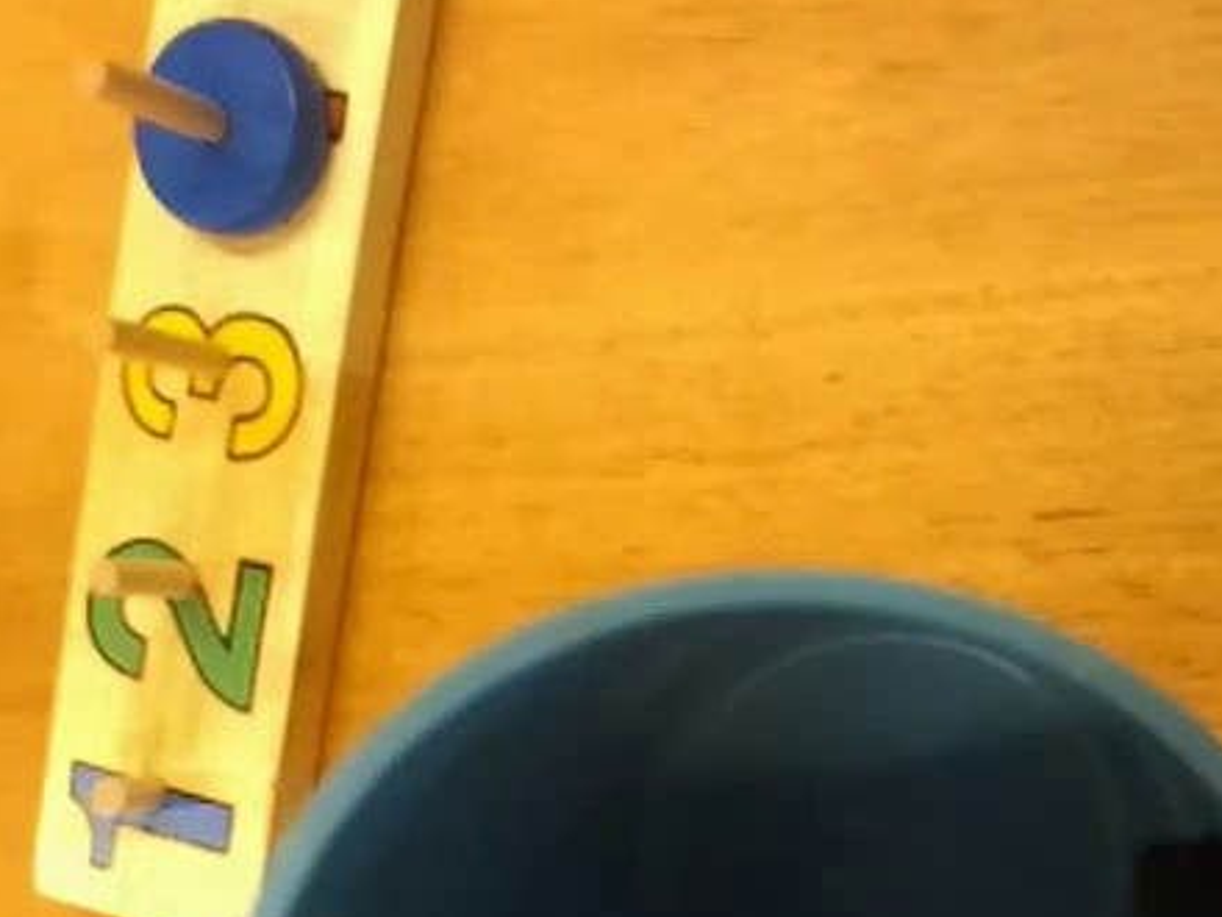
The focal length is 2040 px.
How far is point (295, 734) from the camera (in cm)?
38.3
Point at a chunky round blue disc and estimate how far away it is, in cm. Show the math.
Position in the image: (237, 182)
Opposite edges: (231, 20), (231, 234)
Size in the image = 234 - 20 = 214 px
Actual size ≈ 3.9 cm
Depth = focal length · actual size / size in the image = 2040 · 3.9 / 214 = 37.2 cm
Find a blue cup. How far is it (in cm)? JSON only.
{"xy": [706, 862], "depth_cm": 21.7}
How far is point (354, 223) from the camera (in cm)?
37.0
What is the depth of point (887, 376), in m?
0.34
